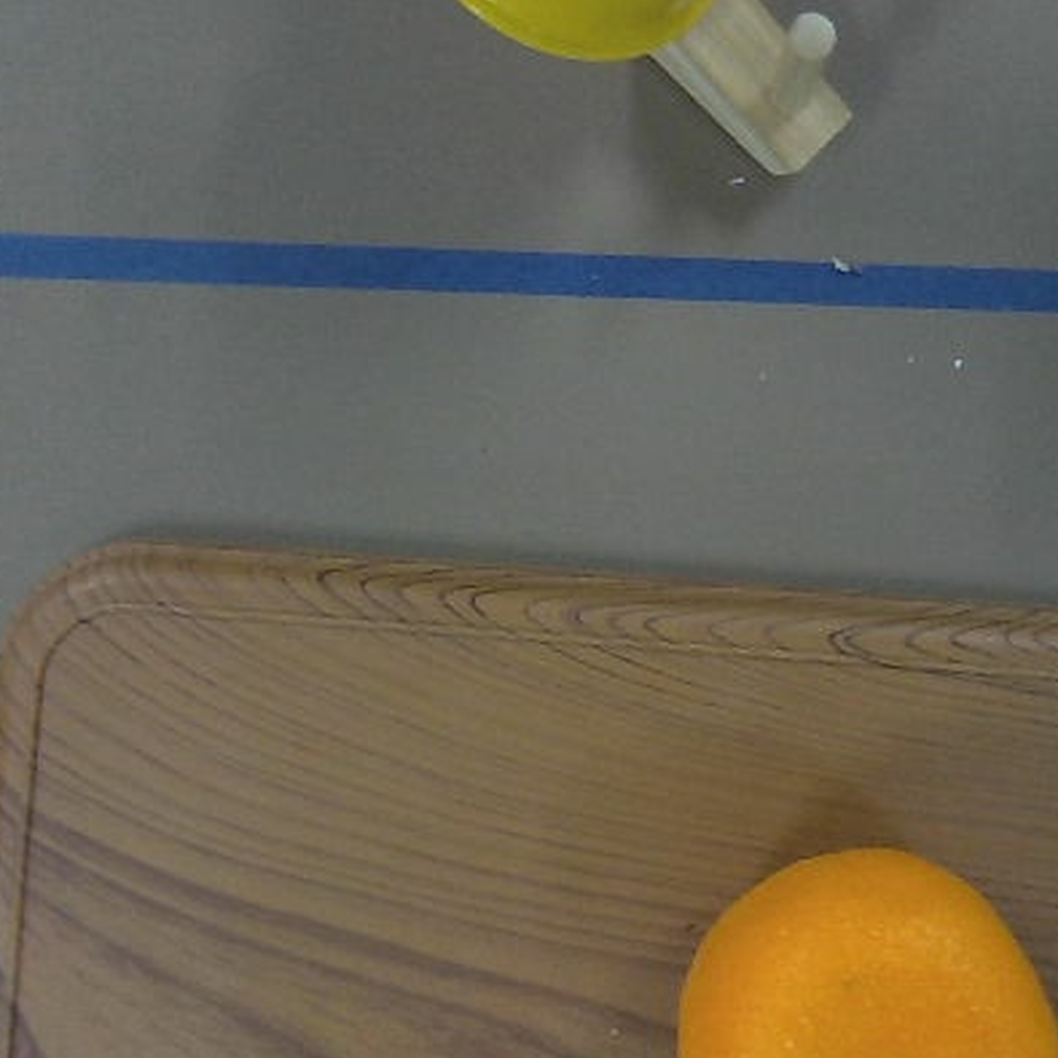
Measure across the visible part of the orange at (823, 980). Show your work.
Actual size ≈ 7.0 cm
Edges: (686, 980), (1040, 980)
Size in pixels = 1040 − 686 = 354 px
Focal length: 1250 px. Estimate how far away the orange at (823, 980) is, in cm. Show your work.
Depth = focal length × actual size ÷ size in pixels = 1250 × 7.0 ÷ 354 = 24.7 cm
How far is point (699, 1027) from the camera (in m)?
0.244
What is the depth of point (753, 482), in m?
0.294
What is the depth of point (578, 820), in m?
0.278
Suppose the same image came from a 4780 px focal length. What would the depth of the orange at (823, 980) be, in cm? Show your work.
Depth = focal length × actual size ÷ size in pixels = 4780 × 7.0 ÷ 354 = 94.5 cm
